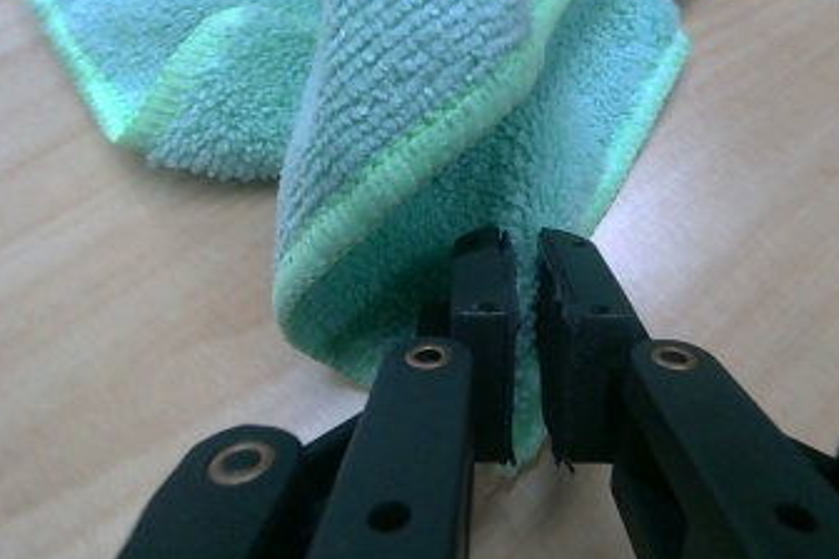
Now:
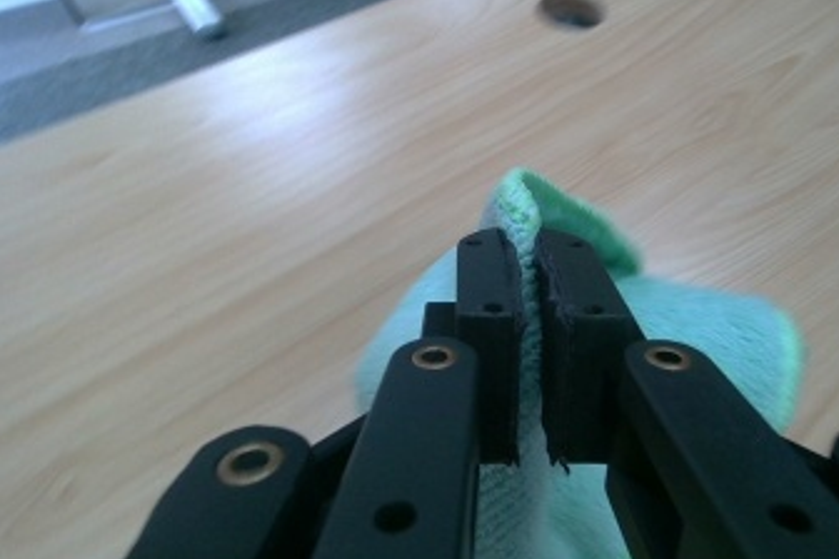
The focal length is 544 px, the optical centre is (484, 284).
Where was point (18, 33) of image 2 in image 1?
out of view
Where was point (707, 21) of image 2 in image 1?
out of view
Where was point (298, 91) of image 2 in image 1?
out of view
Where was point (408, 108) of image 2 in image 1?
out of view
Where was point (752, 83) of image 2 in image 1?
out of view
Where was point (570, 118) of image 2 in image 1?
out of view
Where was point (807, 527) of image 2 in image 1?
on the gripper
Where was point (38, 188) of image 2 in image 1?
out of view
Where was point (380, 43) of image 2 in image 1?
out of view
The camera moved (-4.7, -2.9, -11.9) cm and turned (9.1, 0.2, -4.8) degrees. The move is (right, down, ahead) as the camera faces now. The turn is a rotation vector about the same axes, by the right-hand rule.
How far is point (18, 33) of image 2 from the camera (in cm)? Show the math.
Same point in image 1: out of view, so can't triangulate
Estimated depth ≈ 123.1 cm
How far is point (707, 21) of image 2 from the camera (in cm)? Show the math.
Same point in image 1: out of view, so can't triangulate
Estimated depth ≈ 39.5 cm
